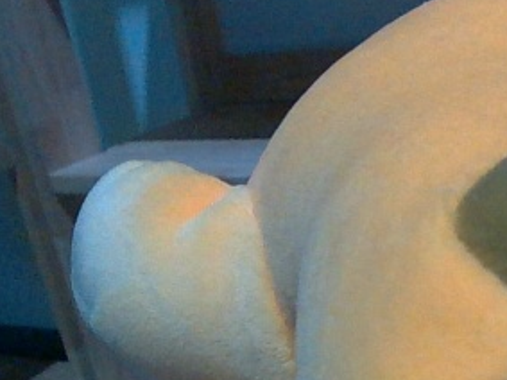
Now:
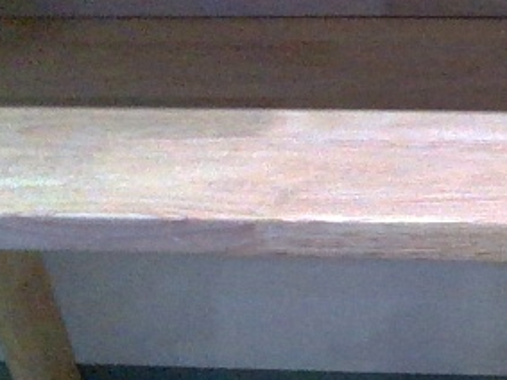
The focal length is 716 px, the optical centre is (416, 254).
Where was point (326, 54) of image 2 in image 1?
out of view
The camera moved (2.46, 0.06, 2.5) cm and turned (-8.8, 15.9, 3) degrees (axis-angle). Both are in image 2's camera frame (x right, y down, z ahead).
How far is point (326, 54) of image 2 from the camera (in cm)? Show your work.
In image 1: out of view, so can't triangulate
Estimated depth ≈ 44.4 cm
